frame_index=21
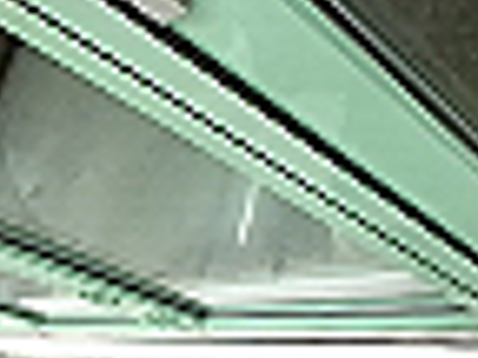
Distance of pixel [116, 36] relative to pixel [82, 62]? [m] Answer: 0.054
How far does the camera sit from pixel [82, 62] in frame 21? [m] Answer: 0.519
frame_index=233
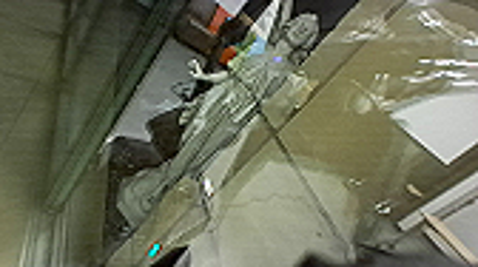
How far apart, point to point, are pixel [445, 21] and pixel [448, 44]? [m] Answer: 0.025
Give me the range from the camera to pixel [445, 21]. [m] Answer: 0.253
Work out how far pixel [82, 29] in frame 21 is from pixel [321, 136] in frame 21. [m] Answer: 0.245
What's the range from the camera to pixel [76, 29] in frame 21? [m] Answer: 0.487
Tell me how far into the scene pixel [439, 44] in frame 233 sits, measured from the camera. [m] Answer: 0.252
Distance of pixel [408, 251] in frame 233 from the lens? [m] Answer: 0.230
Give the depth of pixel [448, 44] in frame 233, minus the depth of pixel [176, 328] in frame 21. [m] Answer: -1.578
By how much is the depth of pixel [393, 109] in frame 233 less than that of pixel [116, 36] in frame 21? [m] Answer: 0.220
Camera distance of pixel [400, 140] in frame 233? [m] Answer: 0.251
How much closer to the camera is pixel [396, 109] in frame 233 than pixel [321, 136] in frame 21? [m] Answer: 0.330
